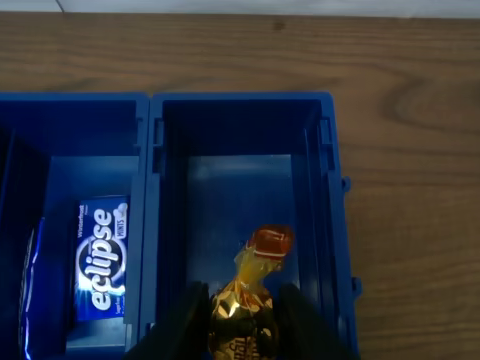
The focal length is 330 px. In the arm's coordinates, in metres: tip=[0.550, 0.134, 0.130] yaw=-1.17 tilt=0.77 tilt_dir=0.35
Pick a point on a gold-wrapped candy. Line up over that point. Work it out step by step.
Gold-wrapped candy: at (251, 285)
Where the gripper would land: (248, 283)
Error right in the picture ≈ 0.000 m
Error up in the picture ≈ 0.000 m
Picture right, in the arm's axes = (cos(yaw), sin(yaw)) = (cos(-1.17), sin(-1.17)) = (0.390, -0.921)
Picture up, in the arm's axes = (-sin(yaw), cos(yaw)) = (0.921, 0.390)
Move = error right * picture right + error up * picture up = 0.000 * (0.390, -0.921) + 0.000 * (0.921, 0.390) = (0.000, 0.000) m
Goal = tip + move = (0.550, 0.134) + (0.000, 0.000) = (0.550, 0.134) m
Distance to move = sqrt(0.000^2 + 0.000^2) = 0.000 m
Lined up before moving (within 0.02 m)? 0.000 < 0.02, so yes
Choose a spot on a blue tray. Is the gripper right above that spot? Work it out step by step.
Blue tray: at (240, 101)
Where the gripper would land: (248, 283)
Error right in the picture ≈ -0.003 m
Error up in the picture ≈ 0.095 m
Picture right, in the arm's axes = (cos(yaw), sin(yaw)) = (cos(-1.17), sin(-1.17)) = (0.390, -0.921)
Picture up, in the arm's axes = (-sin(yaw), cos(yaw)) = (0.921, 0.390)
Move = error right * picture right + error up * picture up = -0.003 * (0.390, -0.921) + 0.095 * (0.921, 0.390) = (0.086, 0.040) m
Goal = tip + move = (0.550, 0.134) + (0.086, 0.040) = (0.636, 0.174) m
Distance to move = sqrt(0.086^2 + 0.040^2) = 0.095 m
Lined up (within 0.02 m)? 0.095 >= 0.02, so no
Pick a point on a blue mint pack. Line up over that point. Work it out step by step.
Blue mint pack: at (96, 262)
Where the gripper would land: (248, 283)
Error right in the picture ≈ -0.087 m
Error up in the picture ≈ 0.008 m
Picture right, in the arm's axes = (cos(yaw), sin(yaw)) = (cos(-1.17), sin(-1.17)) = (0.390, -0.921)
Picture up, in the arm's axes = (-sin(yaw), cos(yaw)) = (0.921, 0.390)
Move = error right * picture right + error up * picture up = -0.087 * (0.390, -0.921) + 0.008 * (0.921, 0.390) = (-0.027, 0.083) m
Goal = tip + move = (0.550, 0.134) + (-0.027, 0.083) = (0.523, 0.217) m
Distance to move = sqrt((-0.027)^2 + 0.083^2) = 0.087 m
Lined up before moving (within 0.02 m)? 0.087 >= 0.02, so no
